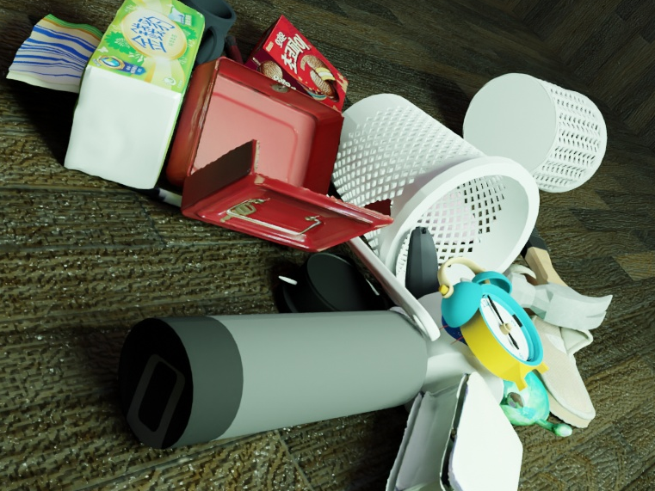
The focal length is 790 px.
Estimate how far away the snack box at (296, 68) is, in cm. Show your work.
Opposite edges: (258, 41), (348, 87)
Physical span across the view ~ 13.5 cm
Span in pixels = sqrt((348 - 258)**2 + (87 - 41)**2) = 101 px
Distance from the camera = focal length * physical span / span in pixels = 790 * 13.5 / 101 = 105.6 cm
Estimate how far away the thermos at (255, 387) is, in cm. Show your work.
Opposite edges: (119, 383), (427, 370)
Physical span across the view ~ 22.9 cm
Span in pixels = sqrt((427 - 119)**2 + (383 - 370)**2) = 308 px
Distance from the camera = focal length * physical span / span in pixels = 790 * 22.9 / 308 = 58.7 cm
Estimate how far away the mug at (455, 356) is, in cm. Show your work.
Opposite edges: (434, 293), (434, 391)
Physical span across the view ~ 9.1 cm
Span in pixels = 391 - 293 = 98 px
Distance from the camera = focal length * physical span / span in pixels = 790 * 9.1 / 98 = 73.4 cm
